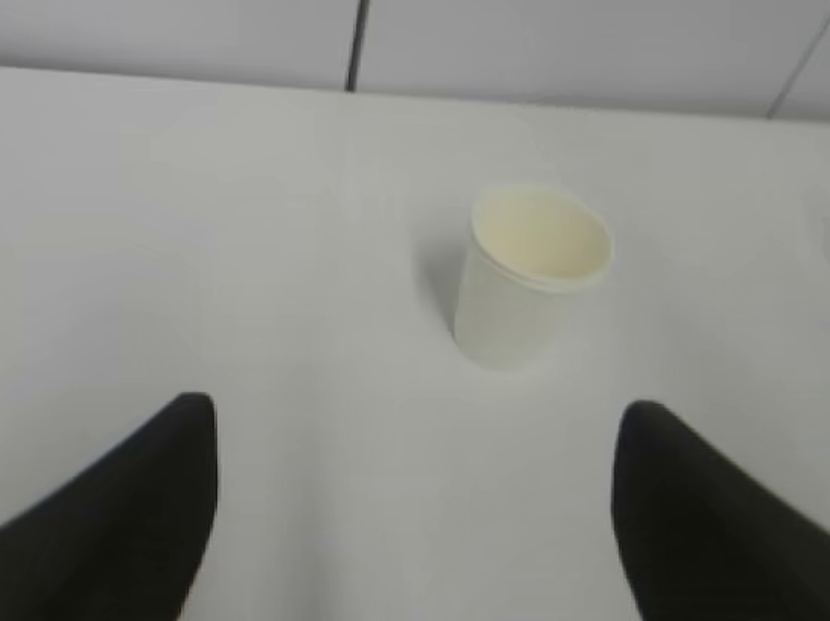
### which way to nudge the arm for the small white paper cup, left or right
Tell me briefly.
Hmm, right.

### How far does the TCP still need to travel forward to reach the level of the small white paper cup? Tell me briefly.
28 centimetres along the approach axis.

